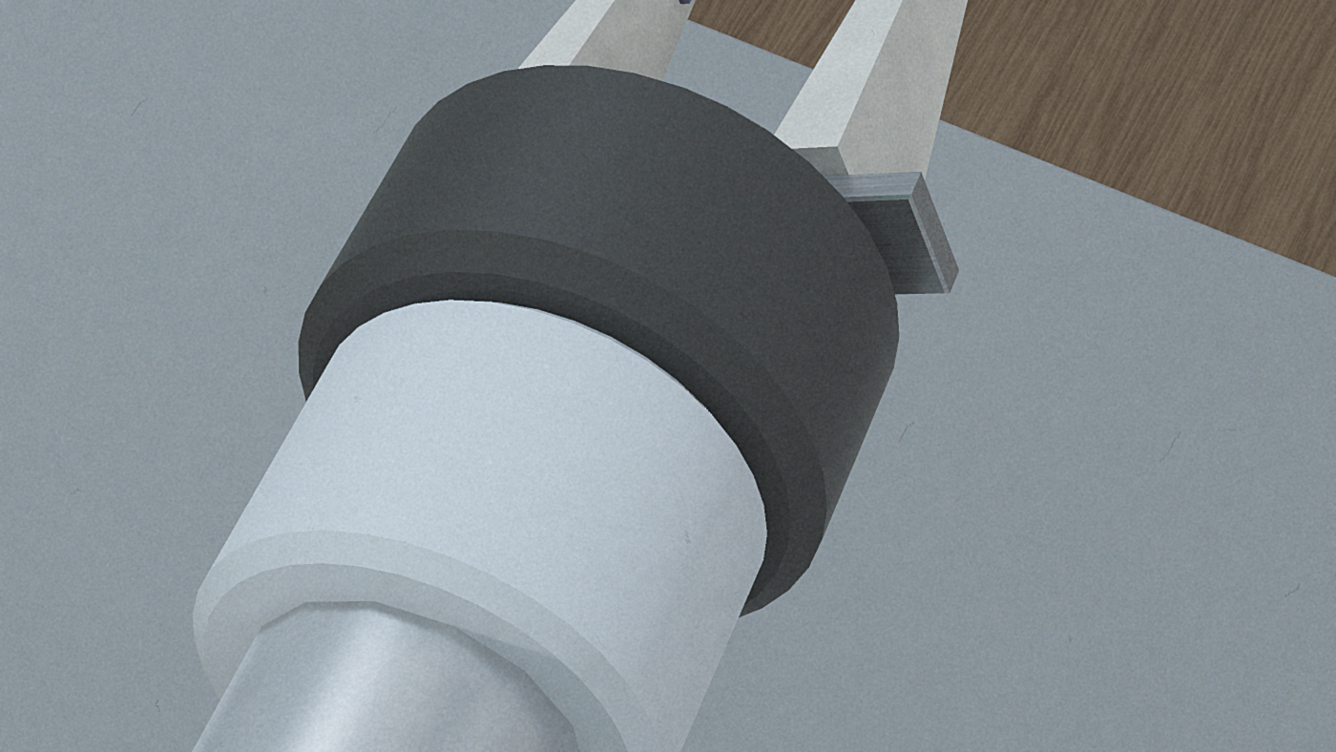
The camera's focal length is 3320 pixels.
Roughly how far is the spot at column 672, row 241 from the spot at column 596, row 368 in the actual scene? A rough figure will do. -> ~2 centimeters
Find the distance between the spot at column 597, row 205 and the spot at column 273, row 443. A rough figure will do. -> Just about 41 centimeters.
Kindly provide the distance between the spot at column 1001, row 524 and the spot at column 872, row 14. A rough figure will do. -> approx 34 centimeters
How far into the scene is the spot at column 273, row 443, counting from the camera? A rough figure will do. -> Its depth is about 85 centimeters.
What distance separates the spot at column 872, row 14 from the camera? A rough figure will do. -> The depth is 51 centimeters.
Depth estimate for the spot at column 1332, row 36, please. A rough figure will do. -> It's roughly 188 centimeters from the lens.
